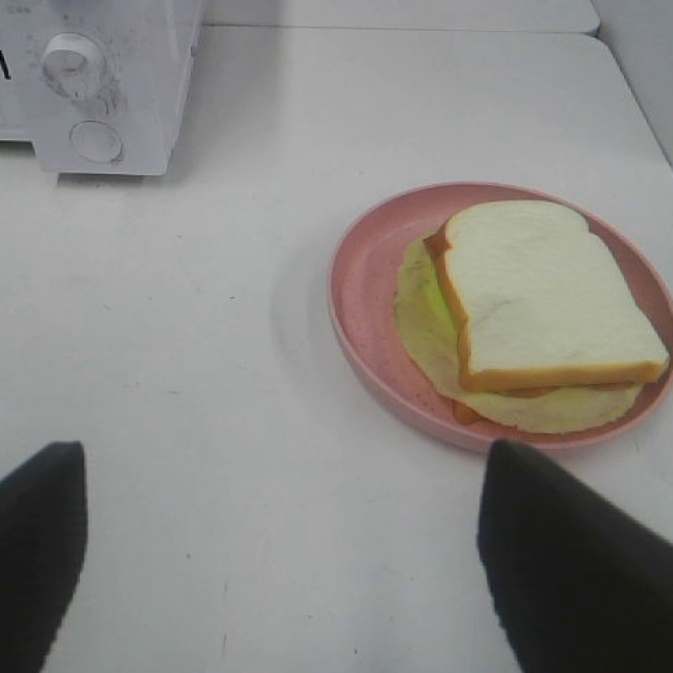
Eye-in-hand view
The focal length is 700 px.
Prompt: Tell me the distance from the viewpoint to the sandwich at column 520, row 321.
Response: About 38.8 cm

Prompt: The sandwich at column 520, row 321: how wide?
Response: About 13.2 cm

Prompt: depth from camera for the salmon-pink round plate at column 368, row 255
Response: About 47.3 cm

